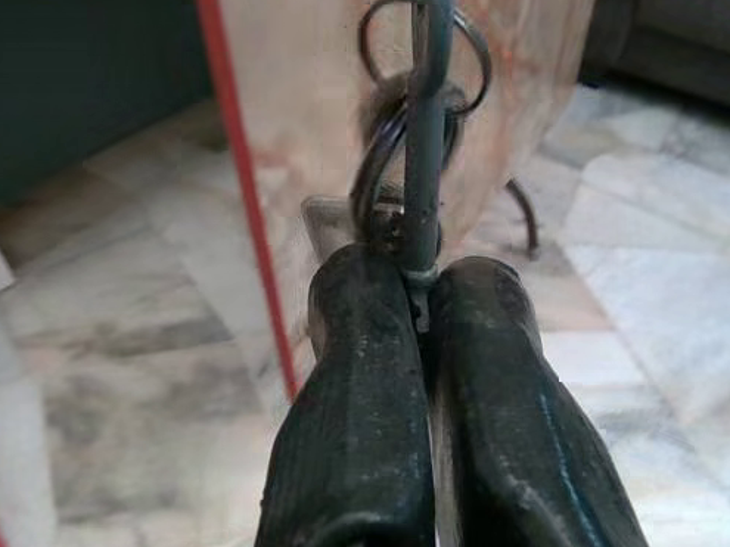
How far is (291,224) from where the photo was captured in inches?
19.26

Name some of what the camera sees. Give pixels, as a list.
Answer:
- keys (419, 58)

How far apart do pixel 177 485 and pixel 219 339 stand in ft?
0.822

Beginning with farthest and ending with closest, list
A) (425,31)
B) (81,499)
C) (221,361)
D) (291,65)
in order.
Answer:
(221,361) → (81,499) → (291,65) → (425,31)

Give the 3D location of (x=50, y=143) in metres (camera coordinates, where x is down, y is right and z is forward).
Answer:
(-0.205, -0.495, 0.942)

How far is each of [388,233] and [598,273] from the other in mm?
1143

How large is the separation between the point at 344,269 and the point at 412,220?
1.2 cm

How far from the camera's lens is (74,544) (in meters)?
0.785

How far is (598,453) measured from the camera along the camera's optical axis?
0.200ft

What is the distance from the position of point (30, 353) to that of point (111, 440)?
227 millimetres

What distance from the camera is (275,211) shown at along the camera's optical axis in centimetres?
46.4

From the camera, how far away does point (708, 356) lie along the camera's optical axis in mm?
1010

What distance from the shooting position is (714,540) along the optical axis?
80.4cm

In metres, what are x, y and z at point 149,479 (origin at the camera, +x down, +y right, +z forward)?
(0.288, -0.301, 0.842)

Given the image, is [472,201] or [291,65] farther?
[472,201]

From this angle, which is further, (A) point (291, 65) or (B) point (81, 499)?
(B) point (81, 499)

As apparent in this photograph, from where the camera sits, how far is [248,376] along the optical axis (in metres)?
0.959

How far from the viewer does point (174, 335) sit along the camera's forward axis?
3.314 feet
